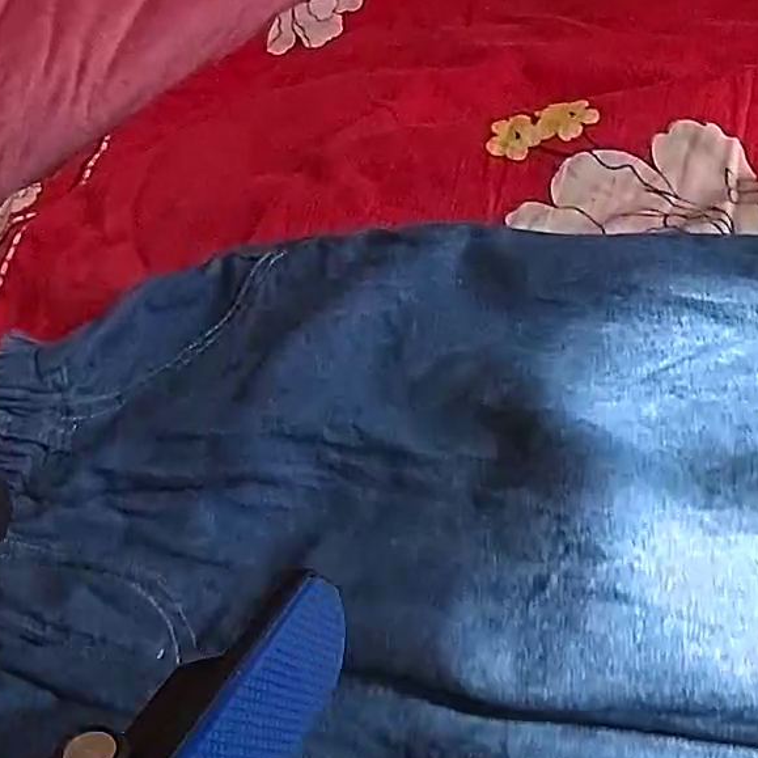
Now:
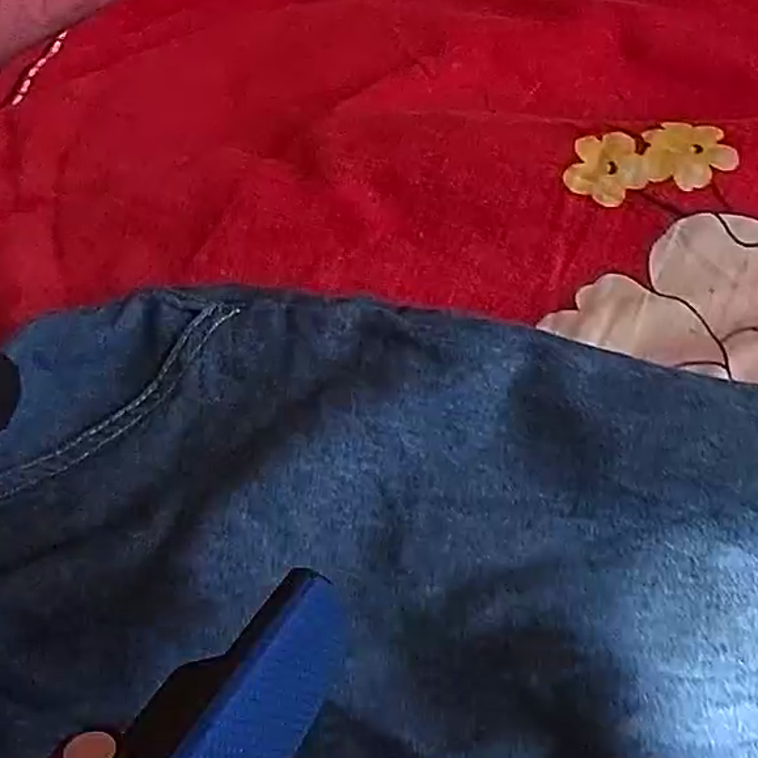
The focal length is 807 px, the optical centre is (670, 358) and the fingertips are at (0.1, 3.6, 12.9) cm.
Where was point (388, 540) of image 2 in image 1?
[393, 346]
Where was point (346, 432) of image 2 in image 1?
[364, 292]
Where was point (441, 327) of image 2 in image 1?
[417, 229]
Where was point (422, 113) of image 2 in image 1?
[390, 130]
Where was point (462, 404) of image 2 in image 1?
[434, 265]
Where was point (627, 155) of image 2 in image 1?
[526, 126]
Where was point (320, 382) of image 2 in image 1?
[342, 276]
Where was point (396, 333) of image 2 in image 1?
[390, 236]
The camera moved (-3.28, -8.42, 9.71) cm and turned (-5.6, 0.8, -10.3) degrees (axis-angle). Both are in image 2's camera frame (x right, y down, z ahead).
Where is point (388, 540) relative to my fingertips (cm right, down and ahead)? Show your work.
Same point in image 1: (393, 346)
Lens distortion: noticeable, but triangulation still works here
Corrected for the turn = (393, 346) rotated by (5.6, -0.8, 10.3) degrees = (392, 216)
Disparity in y = 216 - 540 = -324 px
Pixels from centre = 216 - 358 = -142 px
Depth = (focal length * move down - pixels from centre * move ahead) / disparity = (807 * (-8.42) - (-142) * 9.71) / (-324) = (-6794.94 - (-1378.82)) / (-324) = -5416.12 / (-324) = 16.7 cm
Right of the camera ~ -6.2 cm
Down from the camera ~ 4.0 cm
Offset = (right, down, depth) - fingertips = (-6.2, 4.0, 16.7) - (0.1, 3.6, 12.9) = (-6.3, 0.4, 3.8) cm
Would the fingertips close on that exact spot? no
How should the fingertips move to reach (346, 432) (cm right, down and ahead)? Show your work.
Same point in image 1: (364, 292)
Lens distortion: noticeable, but triangulation still works here
Corrected for the turn = (364, 292) rotated by (5.6, -0.8, 10.3) degrees = (370, 155)
Disparity in y = 155 - 432 = -277 px
Pixels from centre = 155 - 358 = -203 px
Depth = (focal length * move down - pixels from centre * move ahead) / disparity = (807 * (-8.42) - (-203) * 9.71) / (-277) = (-6794.94 - (-1971.13)) / (-277) = -4823.81 / (-277) = 17.4 cm
Right of the camera ~ -7.4 cm
Down from the camera ~ 1.7 cm
Offset = (right, down, depth) - fingertips = (-7.4, 1.7, 17.4) - (0.1, 3.6, 12.9) = (-7.5, -1.9, 4.5) cm
Would the fingertips close on that exact spot? no
